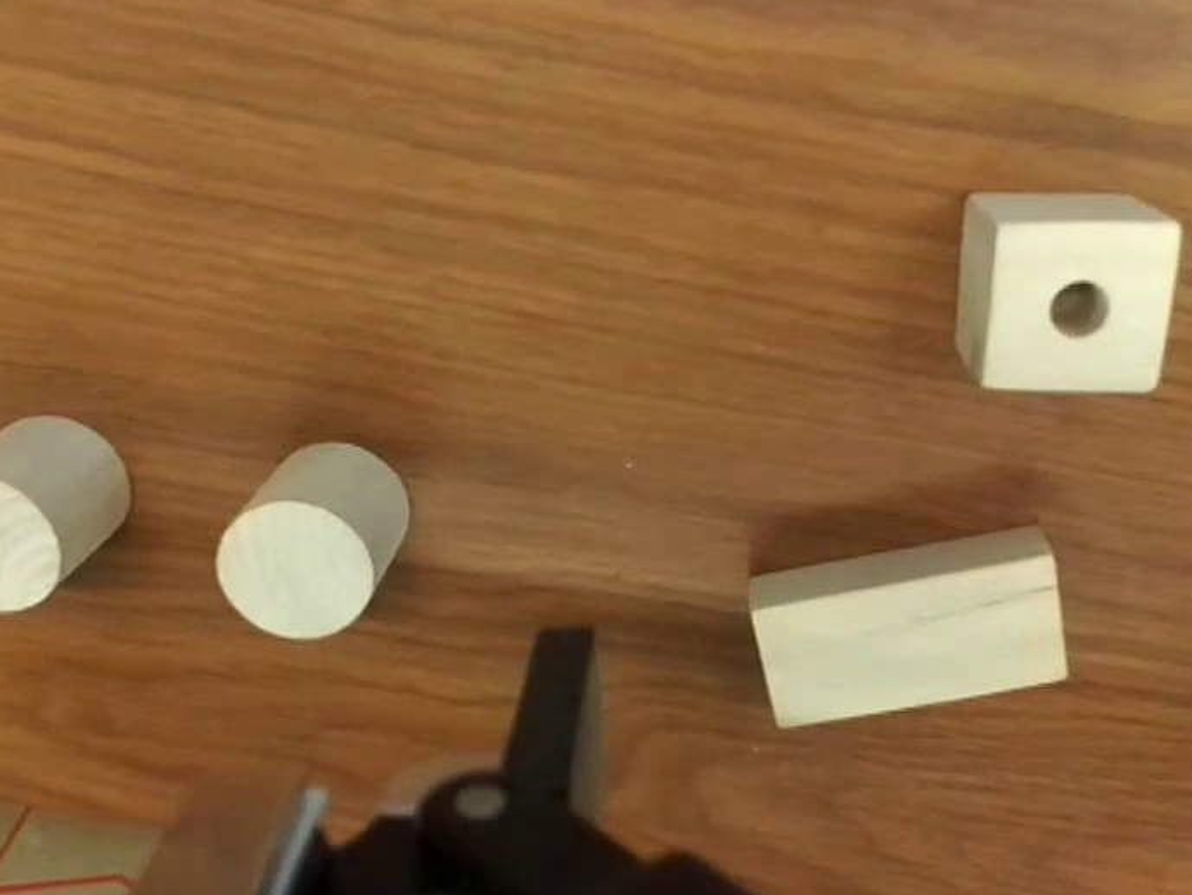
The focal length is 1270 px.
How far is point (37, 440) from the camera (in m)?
0.245
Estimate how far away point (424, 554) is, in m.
0.270
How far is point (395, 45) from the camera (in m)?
0.227
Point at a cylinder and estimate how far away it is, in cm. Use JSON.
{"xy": [314, 537], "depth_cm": 23.4}
